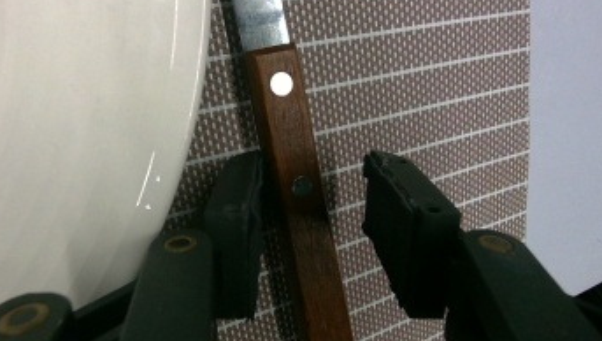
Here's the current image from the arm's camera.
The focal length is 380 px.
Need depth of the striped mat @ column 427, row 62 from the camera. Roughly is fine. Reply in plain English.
Looks like 12 centimetres.
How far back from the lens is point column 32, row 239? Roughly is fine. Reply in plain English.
It's 6 centimetres away.
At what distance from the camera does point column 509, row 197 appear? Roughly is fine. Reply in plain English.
Depth: 15 centimetres.
